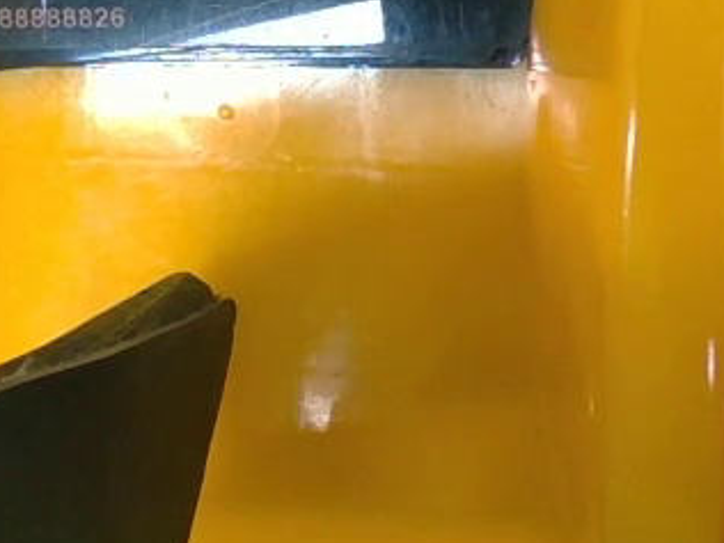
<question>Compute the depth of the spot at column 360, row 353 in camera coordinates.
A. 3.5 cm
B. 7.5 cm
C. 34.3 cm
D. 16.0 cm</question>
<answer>D</answer>
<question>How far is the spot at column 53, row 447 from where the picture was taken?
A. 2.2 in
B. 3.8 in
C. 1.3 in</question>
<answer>B</answer>
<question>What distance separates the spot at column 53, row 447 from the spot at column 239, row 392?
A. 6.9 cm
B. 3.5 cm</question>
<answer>A</answer>
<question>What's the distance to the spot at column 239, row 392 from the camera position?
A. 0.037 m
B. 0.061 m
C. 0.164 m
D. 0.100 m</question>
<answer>C</answer>
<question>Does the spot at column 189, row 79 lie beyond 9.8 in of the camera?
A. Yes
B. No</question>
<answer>B</answer>
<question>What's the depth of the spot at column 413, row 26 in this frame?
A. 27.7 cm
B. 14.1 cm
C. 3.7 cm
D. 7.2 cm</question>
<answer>B</answer>
